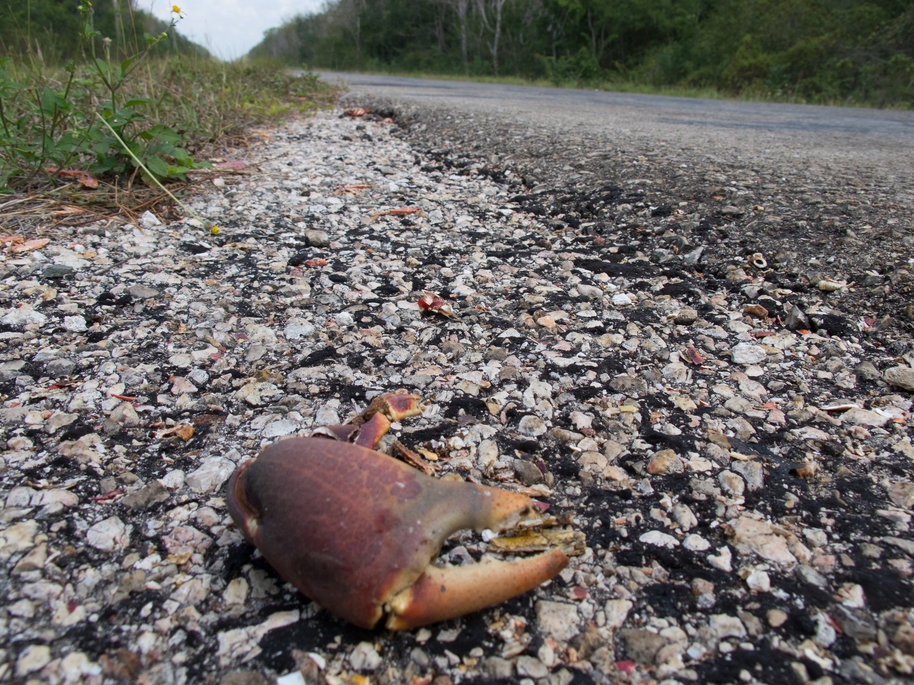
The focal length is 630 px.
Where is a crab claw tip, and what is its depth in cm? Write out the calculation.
Pixel: (469, 589)
Endpoints: (390, 613), (567, 558)
Size in pixels = √((567 - 390)² + (613 - 558)²) = 185 px
Physical size ≈ 4.3 cm
Depth = focal length × physical size / size in pixels = 630 × 4.3 / 185 = 14.6 cm
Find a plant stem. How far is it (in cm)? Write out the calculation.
Pixel: (151, 174)
Endpoints: (95, 114), (204, 225)
Size in pixels = √((204 - 95)² + (225 - 114)²) = 156 px
Physical size ≈ 10.0 cm
Depth = focal length × physical size / size in pixels = 630 × 10.0 / 156 = 40.4 cm
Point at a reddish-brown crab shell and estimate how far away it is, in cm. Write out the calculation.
Pixel: (378, 533)
Endpoints: (227, 492), (554, 574)
Size in pixels = √((554 - 227)² + (574 - 492)²) = 337 px
Physical size ≈ 7.7 cm
Depth = focal length × physical size / size in pixels = 630 × 7.7 / 337 = 14.4 cm
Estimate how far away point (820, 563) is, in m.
0.17
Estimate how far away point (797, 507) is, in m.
0.19
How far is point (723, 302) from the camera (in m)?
0.32
